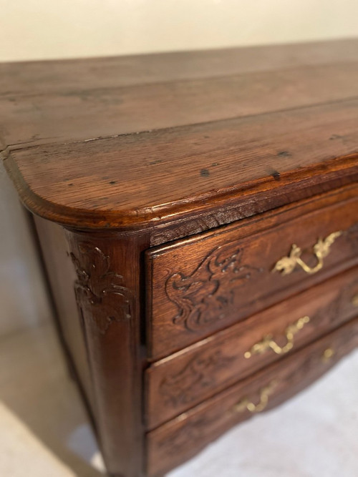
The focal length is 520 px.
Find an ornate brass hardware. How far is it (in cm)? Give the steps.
Pixel: (297, 259)
Endpoints: (273, 271), (342, 232)
Size in pixels = sqrt((342 - 273)**2 + (271 - 232)**2) = 79 px
True size ~ 14.5 cm
Distance = focal length * true size / size in pixels = 520 * 14.5 / 79 = 95.4 cm
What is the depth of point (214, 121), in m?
0.914
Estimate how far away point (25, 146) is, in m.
0.805
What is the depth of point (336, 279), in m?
1.130
